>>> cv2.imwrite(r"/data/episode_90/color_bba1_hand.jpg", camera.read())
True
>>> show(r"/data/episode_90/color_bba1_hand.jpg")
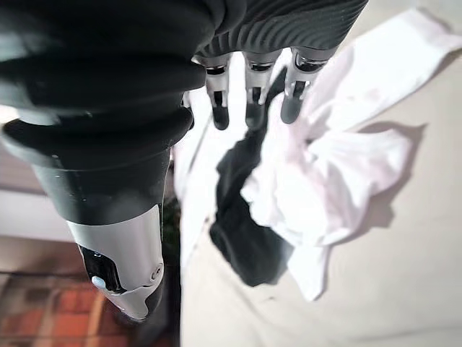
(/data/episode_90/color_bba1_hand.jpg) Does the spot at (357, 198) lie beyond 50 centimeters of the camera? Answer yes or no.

no

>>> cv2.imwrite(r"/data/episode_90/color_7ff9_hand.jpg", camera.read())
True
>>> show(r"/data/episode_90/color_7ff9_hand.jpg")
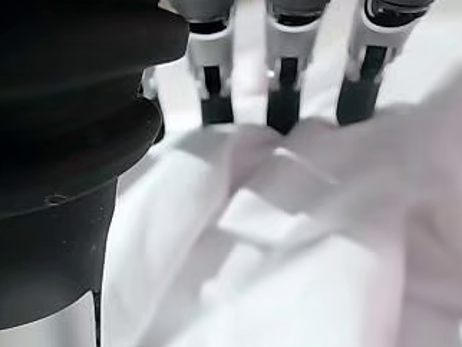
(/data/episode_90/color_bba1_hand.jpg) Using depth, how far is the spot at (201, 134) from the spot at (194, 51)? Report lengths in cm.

89.2

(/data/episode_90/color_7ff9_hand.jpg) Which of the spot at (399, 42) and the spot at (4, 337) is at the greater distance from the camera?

spot at (399, 42)

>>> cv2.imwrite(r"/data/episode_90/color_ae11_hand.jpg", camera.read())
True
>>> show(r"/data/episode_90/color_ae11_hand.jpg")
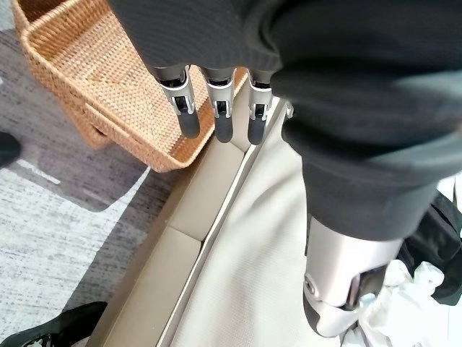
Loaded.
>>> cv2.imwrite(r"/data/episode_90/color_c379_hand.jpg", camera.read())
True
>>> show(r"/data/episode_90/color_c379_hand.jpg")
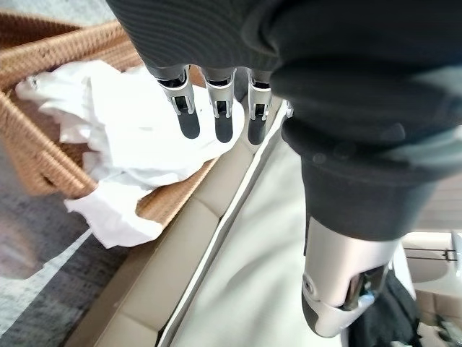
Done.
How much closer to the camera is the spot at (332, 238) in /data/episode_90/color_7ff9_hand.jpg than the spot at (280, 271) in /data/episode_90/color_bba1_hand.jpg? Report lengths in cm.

25.0

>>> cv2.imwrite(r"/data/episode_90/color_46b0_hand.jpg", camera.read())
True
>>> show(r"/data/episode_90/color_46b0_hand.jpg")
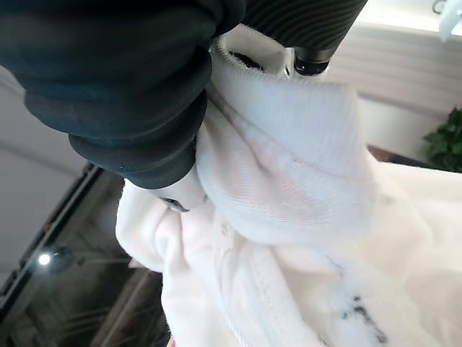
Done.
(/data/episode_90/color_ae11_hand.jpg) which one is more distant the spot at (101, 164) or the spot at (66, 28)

spot at (101, 164)

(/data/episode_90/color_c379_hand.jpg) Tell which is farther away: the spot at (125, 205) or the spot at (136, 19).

spot at (125, 205)

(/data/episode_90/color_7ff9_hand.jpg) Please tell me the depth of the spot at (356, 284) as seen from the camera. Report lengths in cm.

13.0

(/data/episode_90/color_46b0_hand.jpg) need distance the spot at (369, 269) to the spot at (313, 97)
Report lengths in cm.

6.9

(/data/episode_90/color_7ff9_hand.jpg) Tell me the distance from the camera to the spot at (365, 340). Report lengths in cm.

11.8

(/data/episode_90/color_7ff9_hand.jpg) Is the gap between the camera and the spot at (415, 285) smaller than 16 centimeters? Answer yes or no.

yes

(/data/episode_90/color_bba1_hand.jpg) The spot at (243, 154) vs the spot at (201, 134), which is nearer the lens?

spot at (243, 154)

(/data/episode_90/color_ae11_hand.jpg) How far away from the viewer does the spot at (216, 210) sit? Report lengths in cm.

44.8

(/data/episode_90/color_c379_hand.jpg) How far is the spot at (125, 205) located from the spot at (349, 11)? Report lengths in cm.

43.1

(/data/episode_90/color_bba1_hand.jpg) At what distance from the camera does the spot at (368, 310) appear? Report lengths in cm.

29.6

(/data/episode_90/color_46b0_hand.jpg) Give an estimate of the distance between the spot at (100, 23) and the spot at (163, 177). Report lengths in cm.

4.0

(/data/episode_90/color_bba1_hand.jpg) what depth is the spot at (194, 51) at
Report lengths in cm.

6.1

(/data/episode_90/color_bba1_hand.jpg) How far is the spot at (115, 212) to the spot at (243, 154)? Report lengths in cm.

39.0

